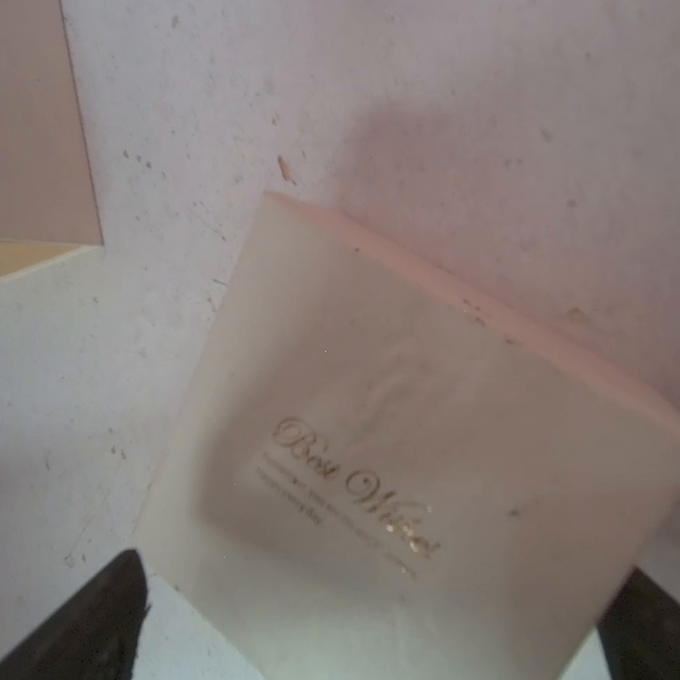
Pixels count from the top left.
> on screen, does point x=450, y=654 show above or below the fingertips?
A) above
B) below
B
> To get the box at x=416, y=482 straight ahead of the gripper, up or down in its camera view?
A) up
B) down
A
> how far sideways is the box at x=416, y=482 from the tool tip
Right by 0.3 in
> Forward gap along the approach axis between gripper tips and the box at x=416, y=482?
0.2 in
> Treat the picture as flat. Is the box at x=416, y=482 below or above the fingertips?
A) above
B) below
A
